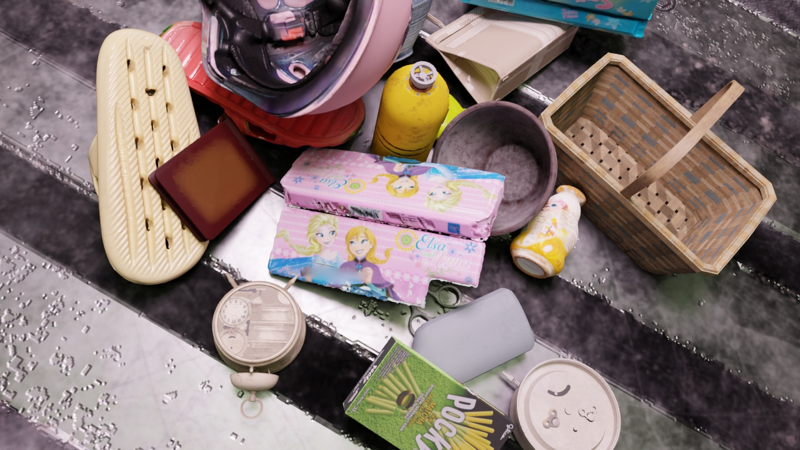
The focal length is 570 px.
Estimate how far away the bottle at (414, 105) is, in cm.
61.5
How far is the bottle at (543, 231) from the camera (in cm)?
64.9
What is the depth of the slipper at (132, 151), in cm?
59.9
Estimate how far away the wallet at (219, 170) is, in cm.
60.2
